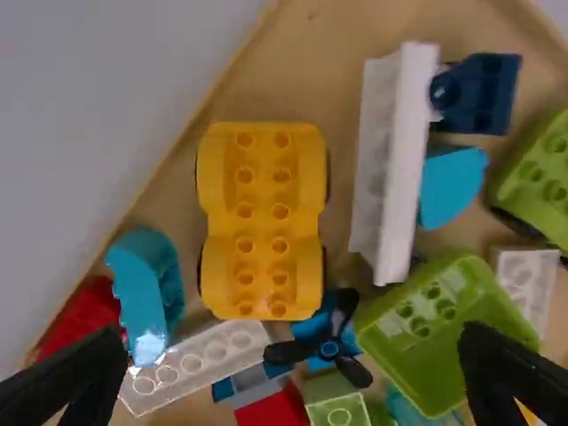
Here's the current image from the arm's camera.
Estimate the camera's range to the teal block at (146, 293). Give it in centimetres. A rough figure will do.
Around 16 centimetres.

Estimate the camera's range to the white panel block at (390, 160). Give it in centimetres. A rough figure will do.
Around 14 centimetres.

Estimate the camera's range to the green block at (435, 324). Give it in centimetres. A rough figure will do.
Around 18 centimetres.

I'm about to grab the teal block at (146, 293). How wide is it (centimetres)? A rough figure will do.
Around 3 centimetres.

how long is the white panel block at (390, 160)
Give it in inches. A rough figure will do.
Around 4 inches.

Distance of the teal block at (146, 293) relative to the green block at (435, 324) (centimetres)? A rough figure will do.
Around 15 centimetres.

